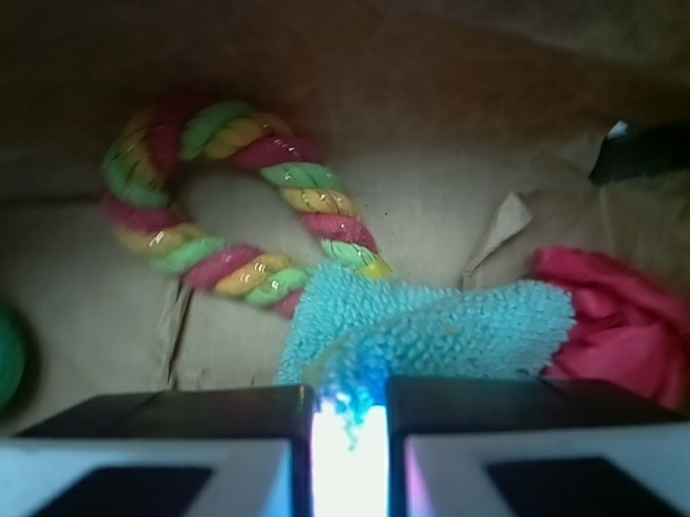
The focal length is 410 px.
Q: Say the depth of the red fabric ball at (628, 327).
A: I'd say 0.095 m.
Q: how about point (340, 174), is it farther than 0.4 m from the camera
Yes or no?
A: No.
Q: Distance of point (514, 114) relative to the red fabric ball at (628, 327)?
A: I get 0.075 m.
